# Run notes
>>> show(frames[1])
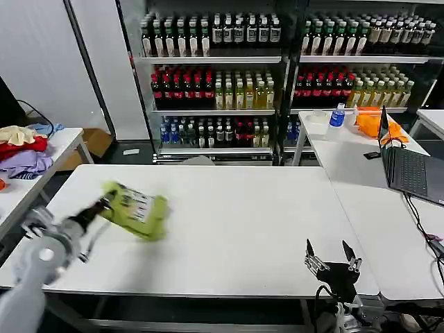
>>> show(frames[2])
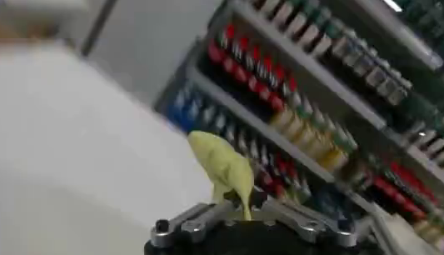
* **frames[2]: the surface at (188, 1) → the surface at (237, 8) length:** 0.7 m
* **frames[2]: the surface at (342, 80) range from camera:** 1.3 m
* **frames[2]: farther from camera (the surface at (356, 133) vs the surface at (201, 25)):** the surface at (201, 25)
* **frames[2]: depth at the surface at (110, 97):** 0.5 m
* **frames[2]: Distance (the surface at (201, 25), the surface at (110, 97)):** 1.3 m
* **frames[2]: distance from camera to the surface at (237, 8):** 1.1 m
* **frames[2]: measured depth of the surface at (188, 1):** 1.7 m
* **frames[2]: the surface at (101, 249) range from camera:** 0.3 m
